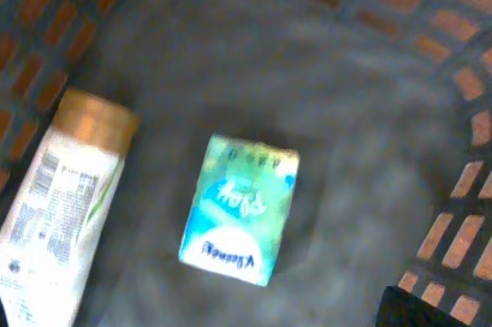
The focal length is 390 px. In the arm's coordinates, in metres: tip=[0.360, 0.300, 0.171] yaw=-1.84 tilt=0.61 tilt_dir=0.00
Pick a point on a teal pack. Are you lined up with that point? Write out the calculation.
Teal pack: at (238, 210)
Going straight down, the gripper lands at: (233, 263)
Offset right in the picture: about 0.003 m
Offset up in the picture: about 0.029 m
Picture right, in the arm's axes = (cos(yaw), sin(yaw)) = (cos(-1.84), sin(-1.84)) = (-0.266, -0.964)
Picture up, in the arm's axes = (-sin(yaw), cos(yaw)) = (0.964, -0.266)
Move = offset right * picture right + offset up * picture up = 0.003 * (-0.266, -0.964) + 0.029 * (0.964, -0.266) = (0.027, -0.011) m
New position = tip + move = (0.360, 0.300) + (0.027, -0.011) = (0.387, 0.289) m
Distance to move = sqrt(0.027^2 + (-0.011)^2) = 0.029 m
Lined up (within 0.02 m)? 0.029 >= 0.02, so no
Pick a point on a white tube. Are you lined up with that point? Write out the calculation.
White tube: at (55, 220)
Going straight down, the gripper lands at: (233, 263)
Offset right in the picture: about -0.102 m
Offset up in the picture: about 0.023 m
Picture right, in the arm's axes = (cos(yaw), sin(yaw)) = (cos(-1.84), sin(-1.84)) = (-0.266, -0.964)
Picture up, in the arm's axes = (-sin(yaw), cos(yaw)) = (0.964, -0.266)
Move = offset right * picture right + offset up * picture up = -0.102 * (-0.266, -0.964) + 0.023 * (0.964, -0.266) = (0.049, 0.092) m
New position = tip + move = (0.360, 0.300) + (0.049, 0.092) = (0.409, 0.392) m
Distance to move = sqrt(0.049^2 + 0.092^2) = 0.104 m
Lined up (within 0.02 m)? 0.104 >= 0.02, so no
